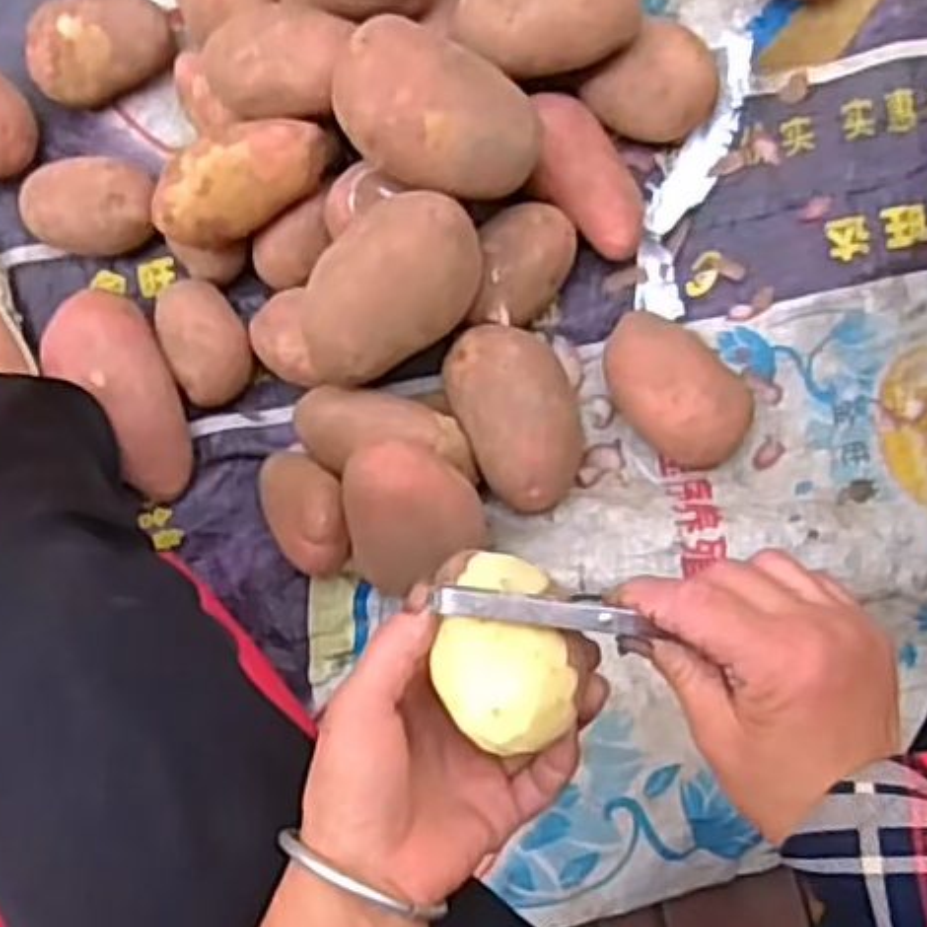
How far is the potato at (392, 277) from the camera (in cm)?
72.7
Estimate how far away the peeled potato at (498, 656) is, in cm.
44.6
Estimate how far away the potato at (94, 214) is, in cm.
79.3
